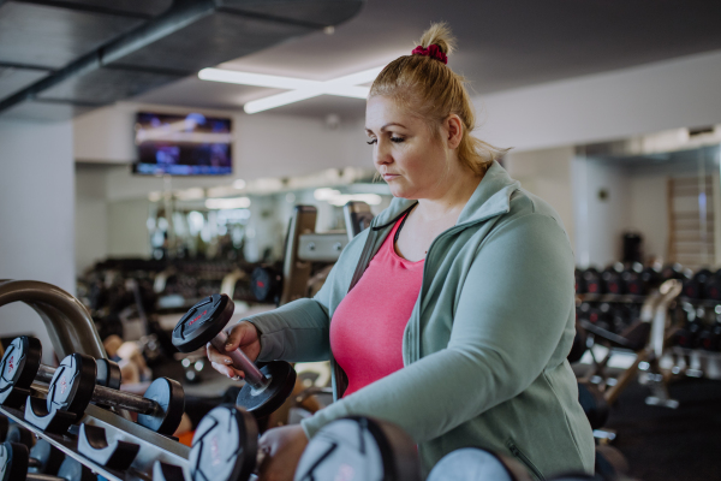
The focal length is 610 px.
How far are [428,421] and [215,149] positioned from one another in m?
6.99

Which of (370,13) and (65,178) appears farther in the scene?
(65,178)

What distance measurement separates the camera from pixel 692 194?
6.09 meters

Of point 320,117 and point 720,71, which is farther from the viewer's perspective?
point 320,117

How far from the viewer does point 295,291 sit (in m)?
2.79

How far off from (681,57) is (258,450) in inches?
237

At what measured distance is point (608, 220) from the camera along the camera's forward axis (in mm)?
6680

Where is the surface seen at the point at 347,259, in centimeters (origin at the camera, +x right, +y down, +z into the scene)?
(-3, 4, 131)

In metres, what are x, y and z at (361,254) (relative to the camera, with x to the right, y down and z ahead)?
(0.00, 0.03, 1.27)

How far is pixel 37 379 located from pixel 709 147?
6010 millimetres

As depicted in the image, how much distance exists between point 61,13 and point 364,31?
2.56m

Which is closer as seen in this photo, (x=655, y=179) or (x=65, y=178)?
(x=65, y=178)

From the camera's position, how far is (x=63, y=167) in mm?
5254

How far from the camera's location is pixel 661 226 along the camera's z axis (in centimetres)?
644

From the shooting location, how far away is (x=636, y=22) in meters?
4.55

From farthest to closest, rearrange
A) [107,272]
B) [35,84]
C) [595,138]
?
1. [107,272]
2. [595,138]
3. [35,84]

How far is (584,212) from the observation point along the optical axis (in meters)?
6.62

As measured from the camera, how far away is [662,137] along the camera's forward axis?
5812 mm

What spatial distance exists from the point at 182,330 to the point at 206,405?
4.05ft

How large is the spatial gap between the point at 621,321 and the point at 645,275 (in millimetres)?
485

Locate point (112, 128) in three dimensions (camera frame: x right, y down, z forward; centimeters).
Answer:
(-274, -124, 677)

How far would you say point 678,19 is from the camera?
4.52 m

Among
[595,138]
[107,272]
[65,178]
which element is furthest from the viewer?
[107,272]
